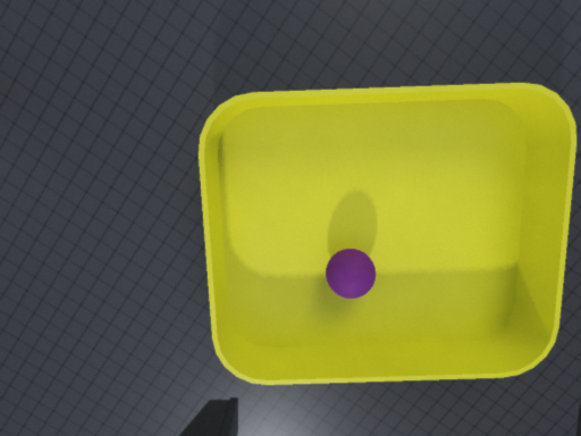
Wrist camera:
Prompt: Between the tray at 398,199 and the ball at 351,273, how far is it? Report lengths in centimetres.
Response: 5.2

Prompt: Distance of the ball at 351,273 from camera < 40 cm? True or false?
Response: True.

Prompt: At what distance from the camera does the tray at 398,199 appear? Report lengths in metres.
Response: 0.208

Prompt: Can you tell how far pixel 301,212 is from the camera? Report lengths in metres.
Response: 0.209

